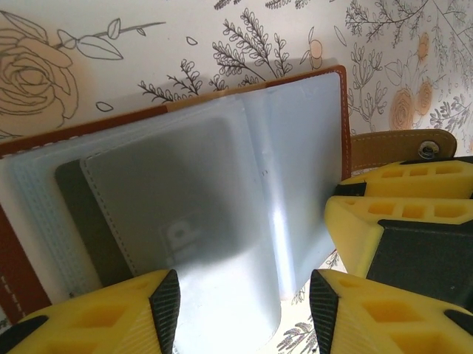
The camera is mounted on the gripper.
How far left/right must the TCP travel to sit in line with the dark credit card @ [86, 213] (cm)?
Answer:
4.5 centimeters to the left
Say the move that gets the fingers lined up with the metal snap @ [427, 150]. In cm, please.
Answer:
9.9 centimeters to the right, 1.8 centimeters up
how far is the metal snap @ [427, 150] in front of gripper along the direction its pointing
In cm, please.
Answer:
around 7.5 centimeters
